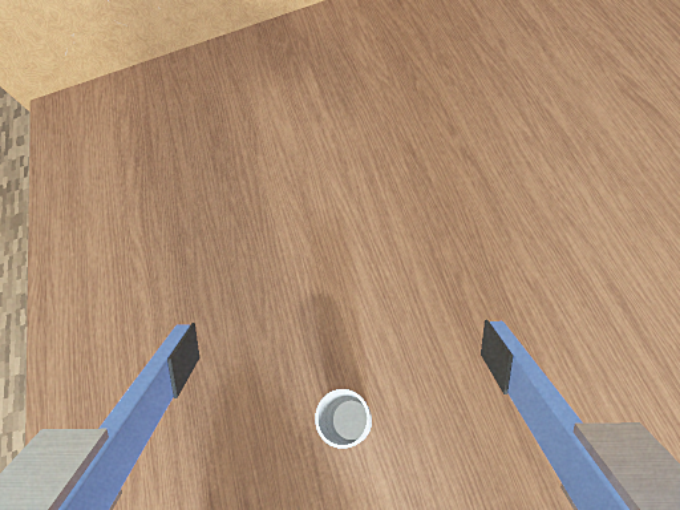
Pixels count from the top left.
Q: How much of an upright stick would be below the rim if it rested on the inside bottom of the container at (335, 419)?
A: Approx. 5 centimetres
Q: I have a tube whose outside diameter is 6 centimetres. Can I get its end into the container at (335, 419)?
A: No
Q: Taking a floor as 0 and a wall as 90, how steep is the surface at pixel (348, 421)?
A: Approx. 0°
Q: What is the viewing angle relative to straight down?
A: Approx. 24°
